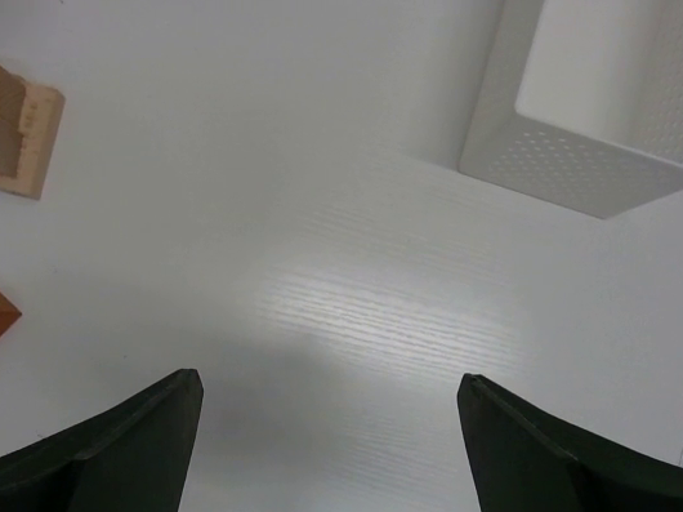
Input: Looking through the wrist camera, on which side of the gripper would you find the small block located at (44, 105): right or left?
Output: left
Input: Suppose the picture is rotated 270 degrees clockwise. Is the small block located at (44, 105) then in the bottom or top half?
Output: bottom
